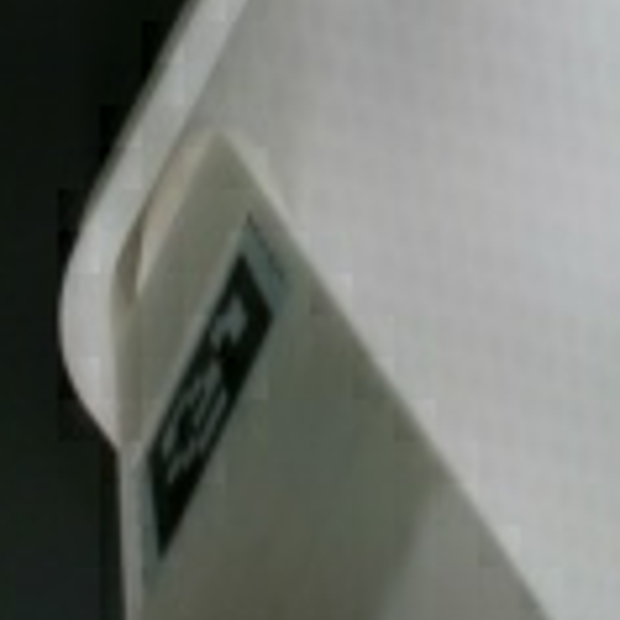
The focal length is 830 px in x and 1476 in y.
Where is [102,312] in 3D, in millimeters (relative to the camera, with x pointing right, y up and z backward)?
(-41, 0, -161)

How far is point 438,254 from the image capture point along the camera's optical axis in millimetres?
195

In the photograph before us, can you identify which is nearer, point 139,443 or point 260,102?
point 139,443

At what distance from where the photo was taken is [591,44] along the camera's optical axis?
192 millimetres

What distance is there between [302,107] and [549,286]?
2.53 inches

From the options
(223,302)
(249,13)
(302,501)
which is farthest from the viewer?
(249,13)

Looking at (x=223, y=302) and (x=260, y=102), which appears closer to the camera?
(x=223, y=302)

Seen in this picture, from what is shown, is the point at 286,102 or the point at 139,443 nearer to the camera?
the point at 139,443

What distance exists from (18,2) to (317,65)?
65 millimetres

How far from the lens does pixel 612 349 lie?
205mm

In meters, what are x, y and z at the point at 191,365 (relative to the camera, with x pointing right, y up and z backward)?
(-0.016, -0.004, -0.115)

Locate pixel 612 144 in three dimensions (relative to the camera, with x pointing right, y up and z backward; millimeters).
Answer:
(70, 22, -196)

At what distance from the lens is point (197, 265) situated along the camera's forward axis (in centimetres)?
13.5

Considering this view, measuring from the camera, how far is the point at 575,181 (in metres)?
0.197

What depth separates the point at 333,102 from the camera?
186 millimetres

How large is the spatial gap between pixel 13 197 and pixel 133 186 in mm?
40

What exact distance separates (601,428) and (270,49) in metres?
0.097

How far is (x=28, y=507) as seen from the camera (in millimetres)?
193

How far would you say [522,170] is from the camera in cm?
19.5

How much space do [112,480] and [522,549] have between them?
0.100 m

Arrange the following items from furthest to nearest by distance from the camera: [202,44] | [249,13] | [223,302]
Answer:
[249,13]
[202,44]
[223,302]

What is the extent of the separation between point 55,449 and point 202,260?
0.246 ft

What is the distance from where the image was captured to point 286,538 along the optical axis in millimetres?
73
